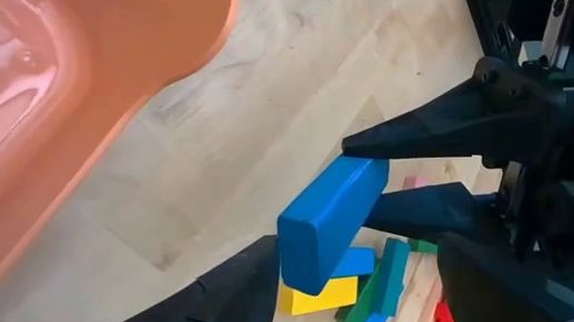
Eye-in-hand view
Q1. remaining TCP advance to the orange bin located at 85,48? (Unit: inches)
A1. Approximately 3.9 inches.

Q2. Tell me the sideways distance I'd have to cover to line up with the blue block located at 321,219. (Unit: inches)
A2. Left: 0.4 inches.

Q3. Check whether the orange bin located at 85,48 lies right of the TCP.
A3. Nope.

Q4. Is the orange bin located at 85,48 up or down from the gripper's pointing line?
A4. Up.

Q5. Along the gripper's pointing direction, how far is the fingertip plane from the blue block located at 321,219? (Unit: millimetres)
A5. Approximately 6 millimetres.

